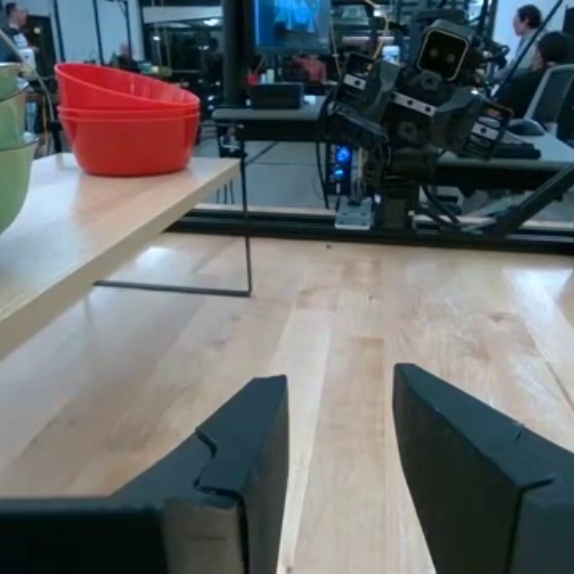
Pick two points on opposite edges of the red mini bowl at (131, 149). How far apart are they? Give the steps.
Real size ~ 9.6 cm
Opposite edges: (73, 148), (193, 144)
Size in the image = sqrt((193 - 73)**2 + (148 - 144)**2) = 120 px
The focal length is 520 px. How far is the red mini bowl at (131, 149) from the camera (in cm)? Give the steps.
Depth = focal length * real size / size in the image = 520 * 9.6 / 120 = 41.6 cm
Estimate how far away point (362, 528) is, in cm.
28.5
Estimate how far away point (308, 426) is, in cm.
36.4
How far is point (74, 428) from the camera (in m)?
0.360
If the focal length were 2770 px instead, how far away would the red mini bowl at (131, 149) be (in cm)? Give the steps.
Depth = focal length * real size / size in the image = 2770 * 9.6 / 120 = 221.6 cm
